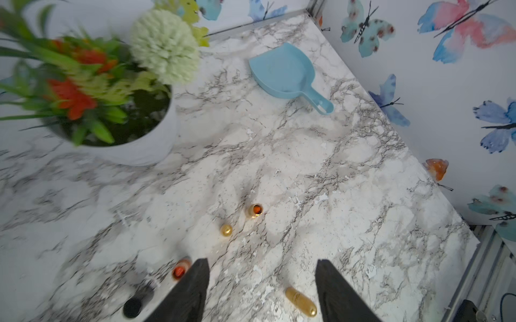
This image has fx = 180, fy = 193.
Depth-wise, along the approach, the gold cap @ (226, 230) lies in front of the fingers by 5.2 in.
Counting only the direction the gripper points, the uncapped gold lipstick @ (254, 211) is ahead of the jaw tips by 6.1 in.
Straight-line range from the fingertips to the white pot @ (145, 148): 7.5 in.
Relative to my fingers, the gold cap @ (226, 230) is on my left.
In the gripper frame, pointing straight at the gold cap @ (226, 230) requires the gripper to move down.
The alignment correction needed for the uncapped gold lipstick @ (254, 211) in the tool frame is 0.3 in to the left and 3.9 in down.
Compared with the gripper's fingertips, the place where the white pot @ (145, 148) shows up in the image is higher.
